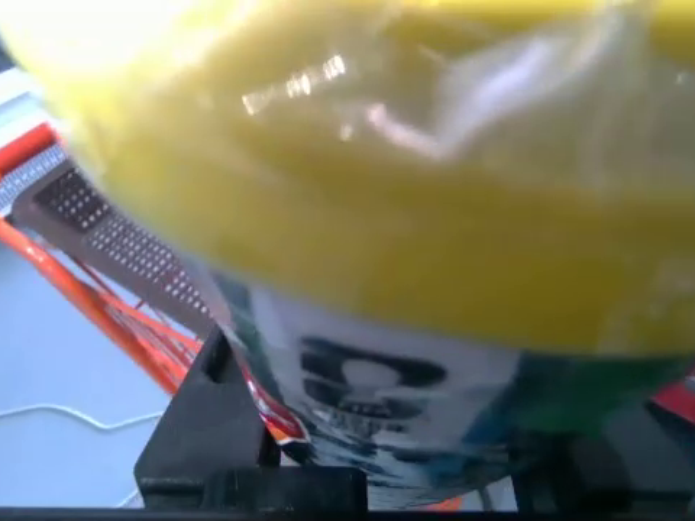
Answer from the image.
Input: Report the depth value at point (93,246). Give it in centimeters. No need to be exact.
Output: 55 cm
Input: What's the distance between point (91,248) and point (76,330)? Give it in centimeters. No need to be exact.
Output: 106 cm
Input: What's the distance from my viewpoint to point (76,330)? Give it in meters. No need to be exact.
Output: 1.44 m
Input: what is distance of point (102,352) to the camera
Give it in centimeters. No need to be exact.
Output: 139 cm
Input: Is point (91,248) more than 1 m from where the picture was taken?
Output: no
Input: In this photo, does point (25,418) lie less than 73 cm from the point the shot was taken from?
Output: no
